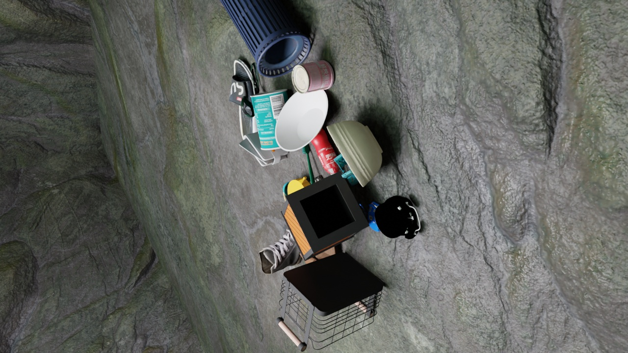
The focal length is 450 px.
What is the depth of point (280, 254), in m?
1.299
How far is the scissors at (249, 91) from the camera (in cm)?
123.4
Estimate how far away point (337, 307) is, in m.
1.053
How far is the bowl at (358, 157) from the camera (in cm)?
95.3
